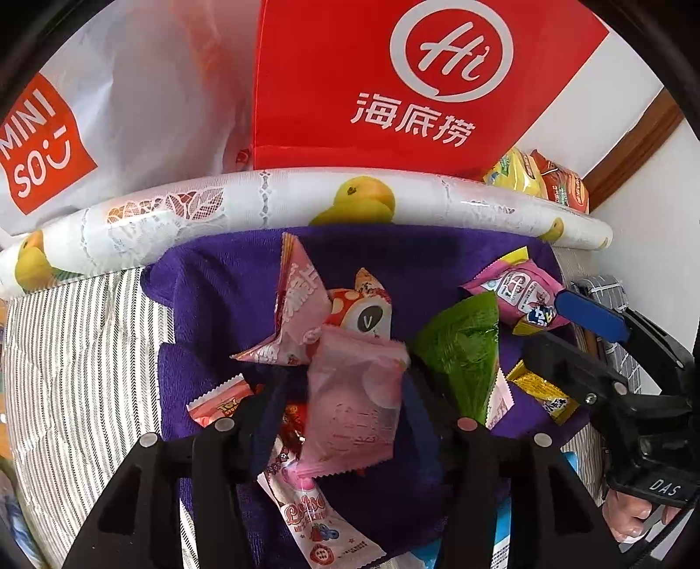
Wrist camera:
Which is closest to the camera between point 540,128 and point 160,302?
That would be point 160,302.
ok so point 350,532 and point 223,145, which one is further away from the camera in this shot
Point 223,145 lies farther out.
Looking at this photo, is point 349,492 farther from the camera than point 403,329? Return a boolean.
false
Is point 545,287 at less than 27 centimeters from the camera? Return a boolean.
true
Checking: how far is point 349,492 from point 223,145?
About 26.0 centimeters, straight-line.
